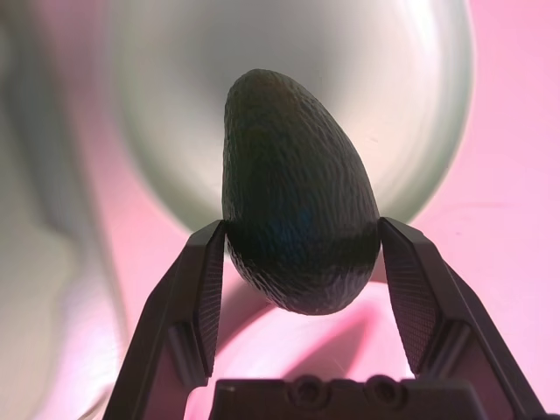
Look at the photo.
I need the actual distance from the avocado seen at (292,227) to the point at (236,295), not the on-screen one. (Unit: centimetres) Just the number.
10.4

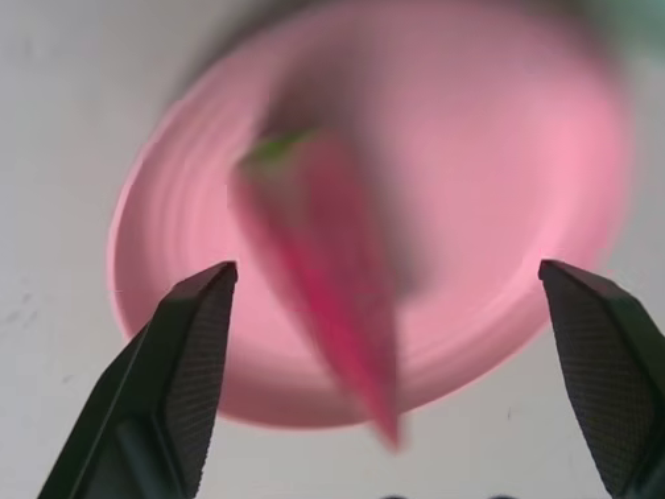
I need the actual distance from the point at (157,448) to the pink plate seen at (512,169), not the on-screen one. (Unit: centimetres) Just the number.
16.2

